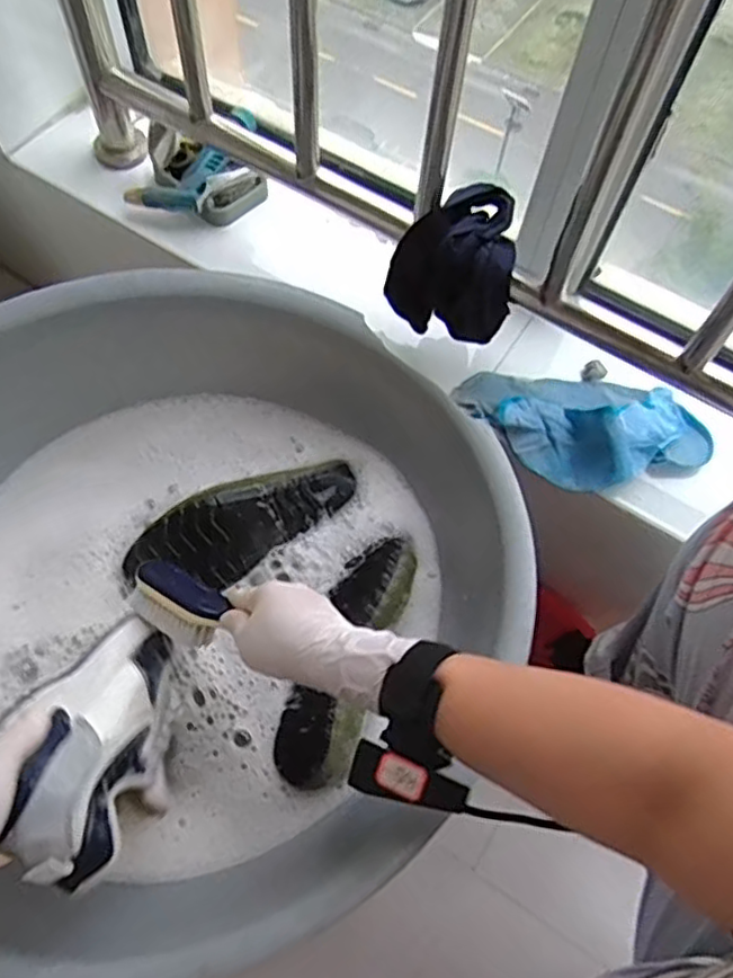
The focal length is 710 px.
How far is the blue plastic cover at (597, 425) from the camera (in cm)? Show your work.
Opposite edges: (471, 415), (711, 435)
True size ~ 21.8 cm
Apparent size = sqrt((711 - 471)**2 + (435 - 415)**2) = 241 px
Distance from the camera = focal length * true size / apparent size = 710 * 21.8 / 241 = 64.2 cm
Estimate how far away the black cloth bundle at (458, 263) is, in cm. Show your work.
Opposite edges: (470, 183), (470, 344)
True size ~ 14.4 cm
Apparent size = 344 - 183 = 161 px
Distance from the camera = focal length * true size / apparent size = 710 * 14.4 / 161 = 63.5 cm
